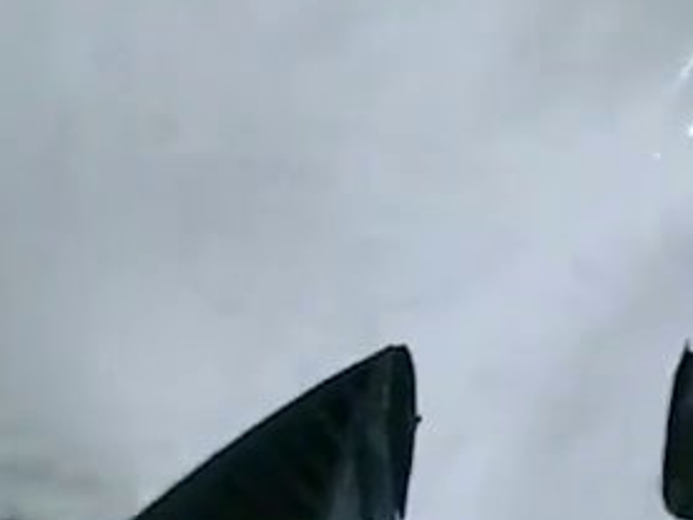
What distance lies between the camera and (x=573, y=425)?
0.218m

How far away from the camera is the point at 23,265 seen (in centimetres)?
22.3

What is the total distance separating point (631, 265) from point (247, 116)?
0.073m

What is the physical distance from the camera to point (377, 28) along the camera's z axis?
187mm

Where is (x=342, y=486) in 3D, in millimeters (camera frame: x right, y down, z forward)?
(0, 23, 117)

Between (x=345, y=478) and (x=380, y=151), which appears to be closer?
(x=345, y=478)

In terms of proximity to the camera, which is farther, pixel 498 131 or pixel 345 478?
pixel 498 131

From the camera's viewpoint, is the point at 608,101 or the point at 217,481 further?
the point at 608,101

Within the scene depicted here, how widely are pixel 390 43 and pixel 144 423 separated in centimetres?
9.7

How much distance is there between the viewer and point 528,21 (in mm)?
181

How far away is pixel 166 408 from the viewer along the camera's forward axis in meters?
0.233

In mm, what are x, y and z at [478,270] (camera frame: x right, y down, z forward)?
(24, 2, 206)

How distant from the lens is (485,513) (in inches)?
9.16

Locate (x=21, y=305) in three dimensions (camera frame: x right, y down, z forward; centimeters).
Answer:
(-6.2, 0.9, 22.7)

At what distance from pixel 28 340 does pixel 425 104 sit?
0.095 meters

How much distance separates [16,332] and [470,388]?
8.9 cm

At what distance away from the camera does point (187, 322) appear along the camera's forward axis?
222mm

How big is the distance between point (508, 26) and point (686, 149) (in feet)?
0.122

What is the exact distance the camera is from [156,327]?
0.224 m

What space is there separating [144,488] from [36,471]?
0.023 metres

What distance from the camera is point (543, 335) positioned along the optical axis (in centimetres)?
21.0
